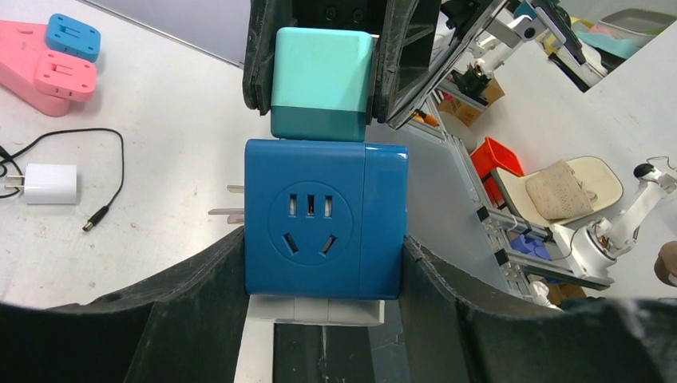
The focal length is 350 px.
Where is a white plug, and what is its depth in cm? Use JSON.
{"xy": [50, 179], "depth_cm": 35.5}
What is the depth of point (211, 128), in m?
0.555
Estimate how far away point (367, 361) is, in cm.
44.3
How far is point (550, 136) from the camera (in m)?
2.343
